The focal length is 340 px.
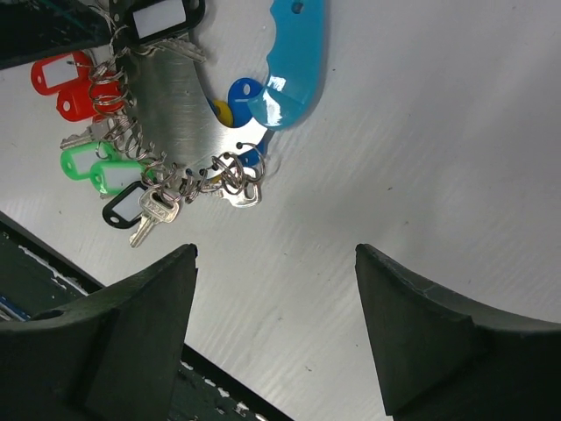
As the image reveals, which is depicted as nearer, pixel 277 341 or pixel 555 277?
pixel 555 277

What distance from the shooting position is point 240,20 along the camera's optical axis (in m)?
0.18

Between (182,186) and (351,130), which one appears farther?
(182,186)

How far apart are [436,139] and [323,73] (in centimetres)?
6.6

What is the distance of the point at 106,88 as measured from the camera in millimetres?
201

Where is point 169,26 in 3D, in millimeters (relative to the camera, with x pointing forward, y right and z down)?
(182, -59, -99)

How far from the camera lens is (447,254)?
0.593 feet

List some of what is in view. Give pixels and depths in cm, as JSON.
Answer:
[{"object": "black tag", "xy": [123, 203], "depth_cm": 22.6}]

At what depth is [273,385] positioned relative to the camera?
0.23 metres

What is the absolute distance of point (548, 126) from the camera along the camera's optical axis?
0.507 feet

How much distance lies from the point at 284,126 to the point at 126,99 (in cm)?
9.9

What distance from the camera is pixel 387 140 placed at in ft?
0.57

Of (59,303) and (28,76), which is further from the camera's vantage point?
(59,303)

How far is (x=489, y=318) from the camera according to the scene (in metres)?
0.07

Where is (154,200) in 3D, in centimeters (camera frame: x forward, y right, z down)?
(22.0, -8.1, -0.7)

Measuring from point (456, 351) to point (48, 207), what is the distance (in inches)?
10.93

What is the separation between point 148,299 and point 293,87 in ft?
0.41

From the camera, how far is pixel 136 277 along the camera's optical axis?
0.10 metres
